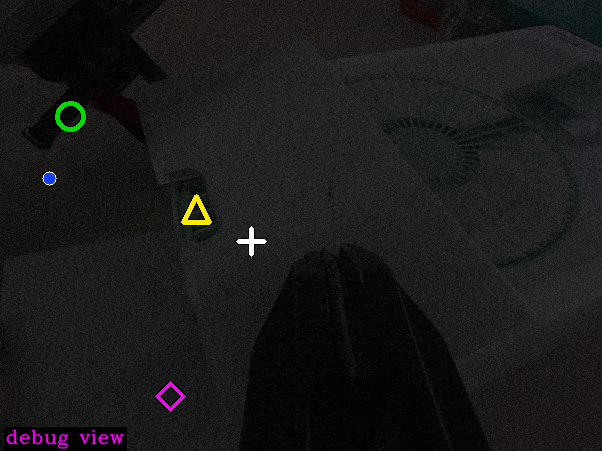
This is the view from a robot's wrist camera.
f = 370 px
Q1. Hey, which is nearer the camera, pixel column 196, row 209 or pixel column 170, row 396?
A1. pixel column 196, row 209

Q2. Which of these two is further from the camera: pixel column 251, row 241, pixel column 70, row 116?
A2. pixel column 70, row 116

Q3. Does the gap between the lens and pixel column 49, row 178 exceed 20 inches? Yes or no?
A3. no

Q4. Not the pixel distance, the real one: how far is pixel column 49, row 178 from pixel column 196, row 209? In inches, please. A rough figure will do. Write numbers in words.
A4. six inches

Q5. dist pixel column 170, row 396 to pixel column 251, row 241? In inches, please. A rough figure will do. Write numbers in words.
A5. three inches

